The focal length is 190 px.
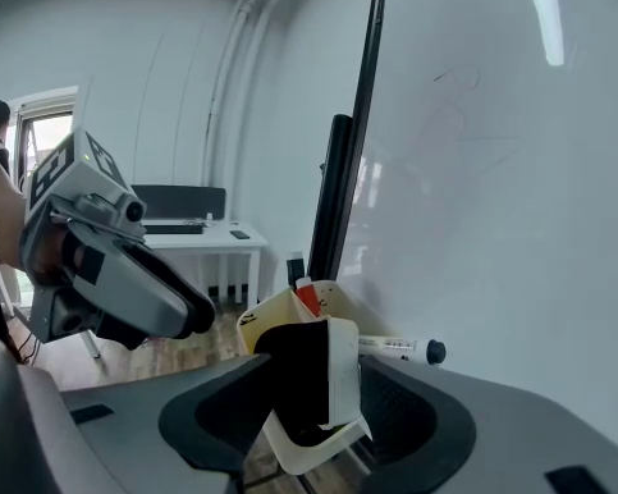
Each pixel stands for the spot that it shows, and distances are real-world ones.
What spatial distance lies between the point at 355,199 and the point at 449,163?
0.286 ft

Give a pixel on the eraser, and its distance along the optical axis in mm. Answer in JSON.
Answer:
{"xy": [325, 366], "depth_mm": 79}

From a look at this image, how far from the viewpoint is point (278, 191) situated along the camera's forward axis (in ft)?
3.88

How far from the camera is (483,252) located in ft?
0.27

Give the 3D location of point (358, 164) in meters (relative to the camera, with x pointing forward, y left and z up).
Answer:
(0.167, -0.045, 0.076)

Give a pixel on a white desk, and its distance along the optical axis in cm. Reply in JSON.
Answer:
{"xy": [200, 238], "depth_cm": 102.5}

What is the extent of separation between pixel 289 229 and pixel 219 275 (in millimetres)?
942

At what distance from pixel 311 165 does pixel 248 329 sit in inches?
33.74

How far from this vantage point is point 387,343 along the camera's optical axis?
0.12 metres

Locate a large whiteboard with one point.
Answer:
(527, 186)

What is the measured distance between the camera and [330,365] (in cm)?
7.9

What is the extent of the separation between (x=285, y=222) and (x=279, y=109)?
2.804 ft

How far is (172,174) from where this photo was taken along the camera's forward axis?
1.29 m

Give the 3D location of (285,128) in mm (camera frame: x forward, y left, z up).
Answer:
(1124, 149, 747)

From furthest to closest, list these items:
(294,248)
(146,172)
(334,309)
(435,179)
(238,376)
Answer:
(146,172) > (294,248) > (334,309) > (435,179) > (238,376)

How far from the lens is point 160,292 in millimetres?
89

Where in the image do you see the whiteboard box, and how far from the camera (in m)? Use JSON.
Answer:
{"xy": [260, 314], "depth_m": 0.159}

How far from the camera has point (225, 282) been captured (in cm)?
164.8

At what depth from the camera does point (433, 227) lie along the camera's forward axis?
11.1 centimetres

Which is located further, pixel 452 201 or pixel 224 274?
pixel 224 274

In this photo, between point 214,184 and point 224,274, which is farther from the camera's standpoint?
point 224,274
